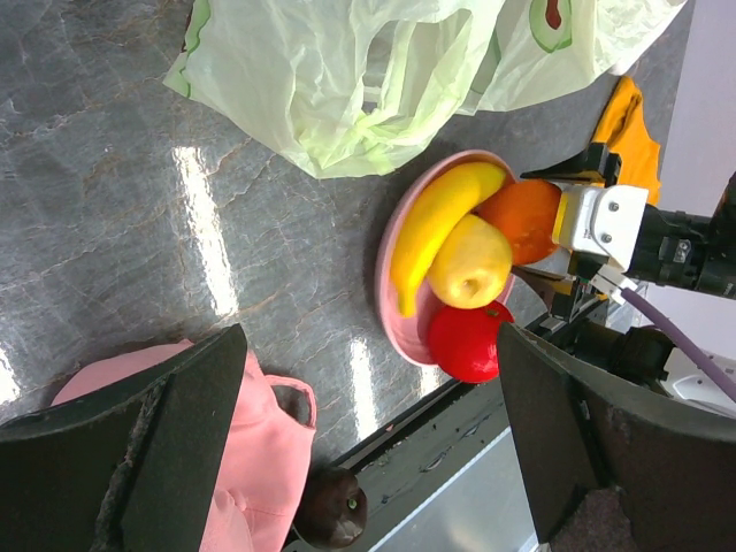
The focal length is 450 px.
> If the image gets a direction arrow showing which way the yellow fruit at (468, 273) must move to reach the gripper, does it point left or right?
left
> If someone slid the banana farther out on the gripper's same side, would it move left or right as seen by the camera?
right
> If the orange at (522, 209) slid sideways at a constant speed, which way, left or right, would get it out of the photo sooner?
right
